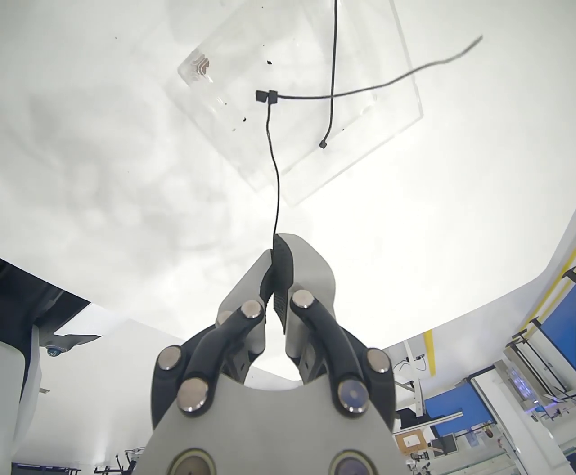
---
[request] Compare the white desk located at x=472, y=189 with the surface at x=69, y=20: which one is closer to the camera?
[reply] The surface at x=69, y=20
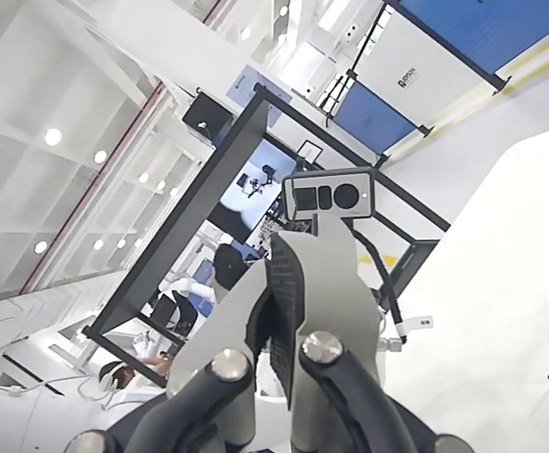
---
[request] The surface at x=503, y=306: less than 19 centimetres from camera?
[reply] No
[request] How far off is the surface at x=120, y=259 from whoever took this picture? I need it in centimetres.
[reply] About 510 centimetres
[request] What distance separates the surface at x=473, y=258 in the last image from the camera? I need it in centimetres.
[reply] About 51 centimetres
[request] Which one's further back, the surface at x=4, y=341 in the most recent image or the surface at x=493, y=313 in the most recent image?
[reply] The surface at x=4, y=341 in the most recent image
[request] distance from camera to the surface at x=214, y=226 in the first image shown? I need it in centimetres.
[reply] About 20 centimetres
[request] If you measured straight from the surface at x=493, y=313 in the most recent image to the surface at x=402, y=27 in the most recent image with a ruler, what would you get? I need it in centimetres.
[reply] About 274 centimetres
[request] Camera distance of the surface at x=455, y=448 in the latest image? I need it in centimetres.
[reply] About 7 centimetres
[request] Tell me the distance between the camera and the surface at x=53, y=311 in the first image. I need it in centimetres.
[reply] About 49 centimetres
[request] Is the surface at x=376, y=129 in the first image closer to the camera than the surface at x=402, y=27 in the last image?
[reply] Yes
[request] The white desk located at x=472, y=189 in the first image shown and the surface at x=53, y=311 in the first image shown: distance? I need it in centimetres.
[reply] About 84 centimetres
